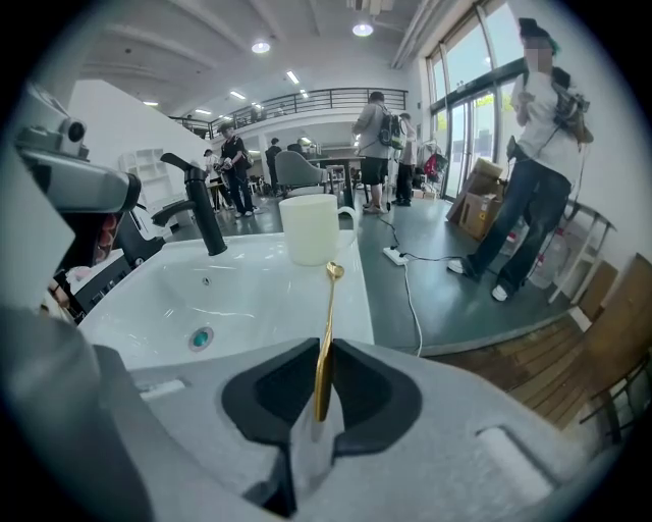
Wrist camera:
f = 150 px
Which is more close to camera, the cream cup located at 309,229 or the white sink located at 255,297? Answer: The cream cup
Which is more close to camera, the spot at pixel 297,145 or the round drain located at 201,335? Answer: The round drain located at 201,335
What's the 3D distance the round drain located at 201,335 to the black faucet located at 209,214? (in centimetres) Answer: 24.4cm
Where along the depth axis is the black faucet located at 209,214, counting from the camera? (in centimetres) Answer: 25.4cm
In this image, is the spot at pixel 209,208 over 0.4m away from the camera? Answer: No
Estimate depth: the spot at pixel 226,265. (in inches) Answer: 10.4in
